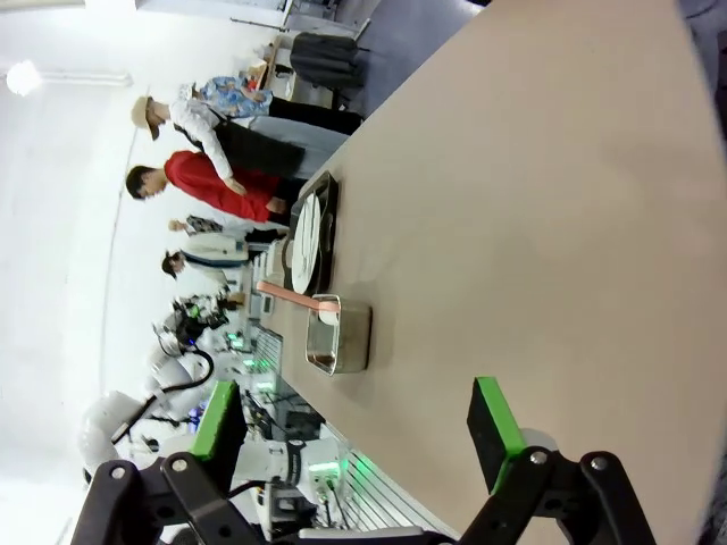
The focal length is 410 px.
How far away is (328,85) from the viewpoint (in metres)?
4.182

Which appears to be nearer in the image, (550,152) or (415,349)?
(550,152)

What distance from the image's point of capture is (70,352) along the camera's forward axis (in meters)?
3.950

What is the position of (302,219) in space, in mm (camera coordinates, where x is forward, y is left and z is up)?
(1090, 170, 163)

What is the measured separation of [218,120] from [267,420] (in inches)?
65.24

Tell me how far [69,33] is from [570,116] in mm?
5714

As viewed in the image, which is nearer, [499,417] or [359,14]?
[499,417]

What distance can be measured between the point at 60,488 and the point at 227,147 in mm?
4437

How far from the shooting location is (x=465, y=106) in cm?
45.0

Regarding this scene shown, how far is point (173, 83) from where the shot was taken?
4.657m

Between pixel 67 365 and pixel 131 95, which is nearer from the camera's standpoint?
pixel 67 365

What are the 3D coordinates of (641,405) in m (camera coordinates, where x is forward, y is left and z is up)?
(0.216, -0.179, -0.082)

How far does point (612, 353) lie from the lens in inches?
9.66

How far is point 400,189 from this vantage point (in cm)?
59.2

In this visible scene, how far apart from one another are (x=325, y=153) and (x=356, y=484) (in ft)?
5.725

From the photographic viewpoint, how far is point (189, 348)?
1.212 meters

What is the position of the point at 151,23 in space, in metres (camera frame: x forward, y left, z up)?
(3.874, 2.649, 3.176)

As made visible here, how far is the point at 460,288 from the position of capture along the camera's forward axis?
428 millimetres

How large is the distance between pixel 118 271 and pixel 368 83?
11.904 ft

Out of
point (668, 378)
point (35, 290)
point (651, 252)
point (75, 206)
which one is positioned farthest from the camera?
point (75, 206)

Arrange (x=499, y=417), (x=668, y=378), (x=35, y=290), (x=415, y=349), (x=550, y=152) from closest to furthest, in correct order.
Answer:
1. (x=499, y=417)
2. (x=668, y=378)
3. (x=550, y=152)
4. (x=415, y=349)
5. (x=35, y=290)

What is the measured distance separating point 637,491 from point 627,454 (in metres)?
0.027

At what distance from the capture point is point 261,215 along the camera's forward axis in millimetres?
2274
